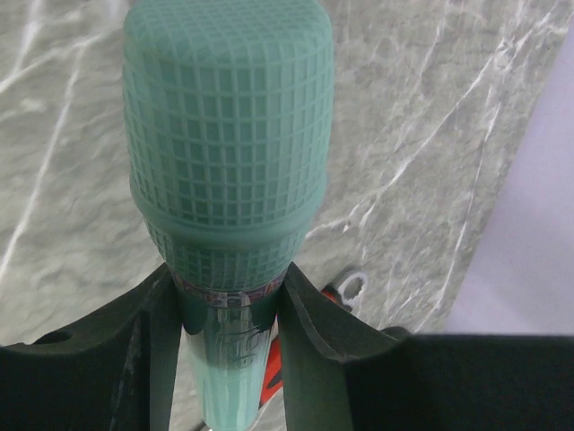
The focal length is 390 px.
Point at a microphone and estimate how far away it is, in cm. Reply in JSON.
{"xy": [230, 71], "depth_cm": 6.7}
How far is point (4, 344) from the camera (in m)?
0.197
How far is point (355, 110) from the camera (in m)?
0.248
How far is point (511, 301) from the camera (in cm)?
40.3
